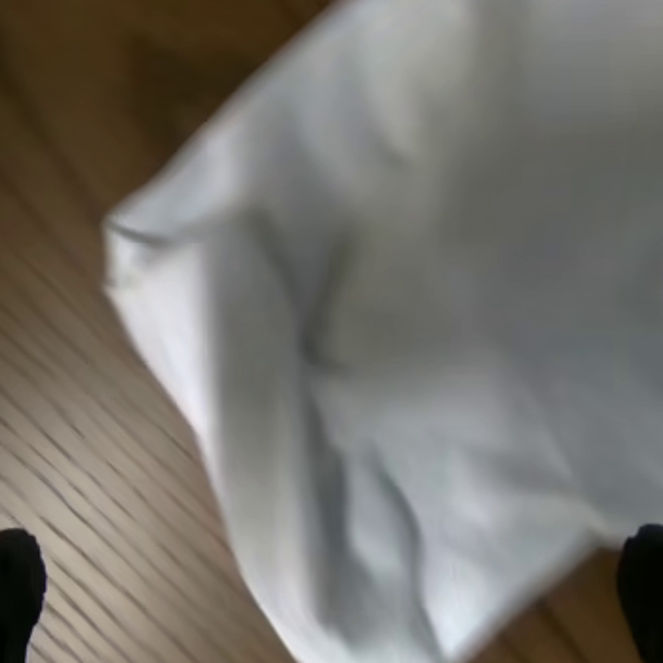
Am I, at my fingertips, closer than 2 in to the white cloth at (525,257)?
no
